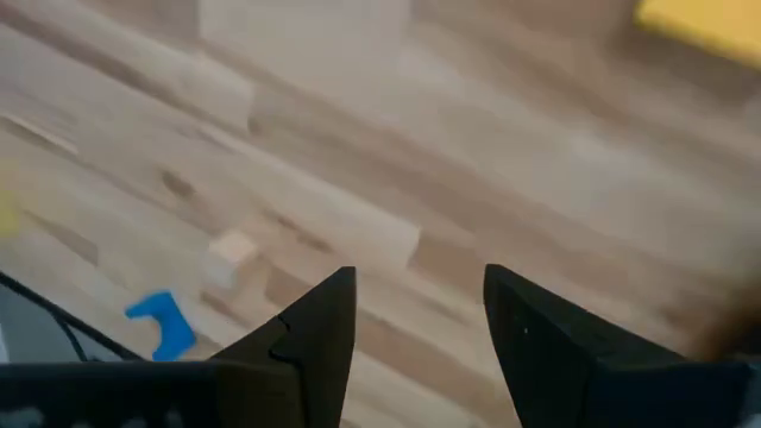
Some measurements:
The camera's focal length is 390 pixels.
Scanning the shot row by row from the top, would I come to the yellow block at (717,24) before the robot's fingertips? yes
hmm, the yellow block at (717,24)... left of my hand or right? right
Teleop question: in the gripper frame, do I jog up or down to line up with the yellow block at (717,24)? up
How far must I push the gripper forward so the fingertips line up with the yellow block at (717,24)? 9.4 centimetres
